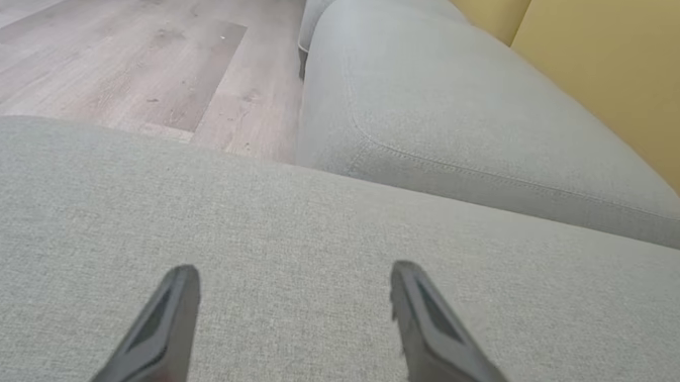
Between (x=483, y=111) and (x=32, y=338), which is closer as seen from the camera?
(x=32, y=338)

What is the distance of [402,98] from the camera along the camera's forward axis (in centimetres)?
77.2

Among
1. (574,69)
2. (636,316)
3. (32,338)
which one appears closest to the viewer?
(32,338)

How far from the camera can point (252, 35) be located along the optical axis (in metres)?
2.23

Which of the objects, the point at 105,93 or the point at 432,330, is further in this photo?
the point at 105,93

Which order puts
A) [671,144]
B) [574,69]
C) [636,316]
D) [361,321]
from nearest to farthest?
[361,321] → [636,316] → [671,144] → [574,69]

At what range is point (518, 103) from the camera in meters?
0.89

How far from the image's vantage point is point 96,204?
0.33 m

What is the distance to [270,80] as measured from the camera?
179.8cm

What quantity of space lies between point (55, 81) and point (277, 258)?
4.252 feet

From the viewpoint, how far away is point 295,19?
2.73 meters

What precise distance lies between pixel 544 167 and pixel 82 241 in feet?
2.04

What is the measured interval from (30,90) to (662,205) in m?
1.40

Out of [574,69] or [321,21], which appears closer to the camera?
[574,69]

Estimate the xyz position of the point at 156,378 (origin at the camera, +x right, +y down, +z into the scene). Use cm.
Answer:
(-2.9, 3.0, 7.4)

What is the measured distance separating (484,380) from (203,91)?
5.177 feet

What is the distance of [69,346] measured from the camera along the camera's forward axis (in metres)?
0.22

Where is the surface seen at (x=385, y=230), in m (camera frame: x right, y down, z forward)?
(0.035, 0.032, 0.389)

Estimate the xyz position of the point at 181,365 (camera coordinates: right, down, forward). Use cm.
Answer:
(-2.8, 3.1, 8.3)

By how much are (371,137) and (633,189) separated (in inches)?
15.45

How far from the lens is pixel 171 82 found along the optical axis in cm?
153.4

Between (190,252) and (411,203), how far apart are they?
0.731ft

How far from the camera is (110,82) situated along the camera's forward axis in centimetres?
141.0
